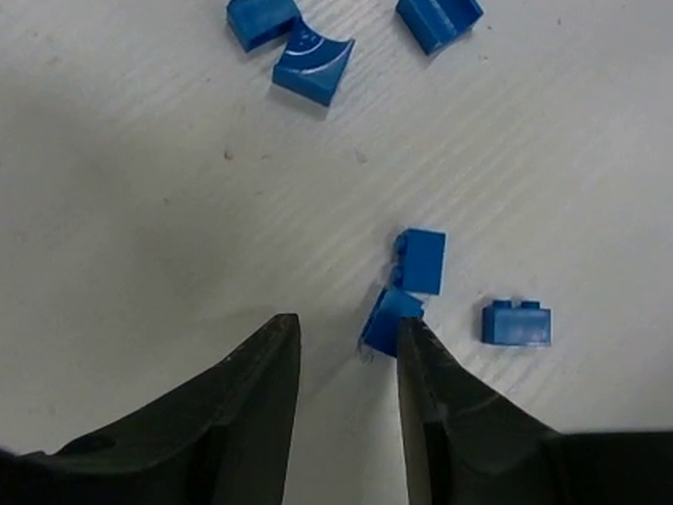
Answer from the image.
The picture puts the blue bricks @ (x=440, y=10) at a depth of 0.163 meters.
From the lens, the table @ (x=667, y=108) is about 0.176 meters away.
The surface at (x=16, y=438) sits 0.148 meters from the camera.
The surface at (x=177, y=291) appears at a camera distance of 0.155 meters.
Measured point to point, the surface at (x=453, y=269) and the blue bricks @ (x=440, y=10) are 0.068 meters apart.
